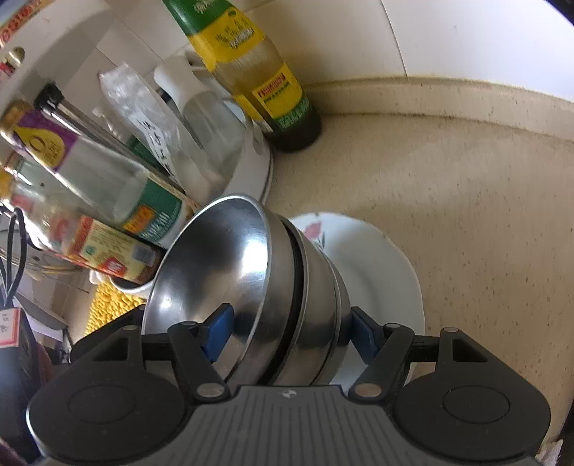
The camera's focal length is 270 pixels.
(1) Where in the image can you see the speckled beige desk?
Solution: (466, 215)
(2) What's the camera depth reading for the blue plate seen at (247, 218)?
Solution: Not in frame
